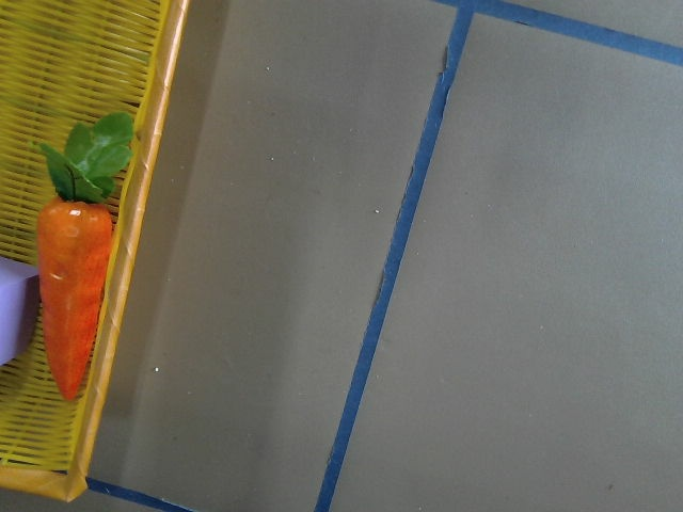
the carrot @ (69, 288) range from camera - 308 millimetres
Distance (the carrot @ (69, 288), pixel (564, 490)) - 364 millimetres
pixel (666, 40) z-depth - 302 millimetres
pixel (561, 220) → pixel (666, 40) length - 125 millimetres
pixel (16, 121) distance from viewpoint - 324 millimetres
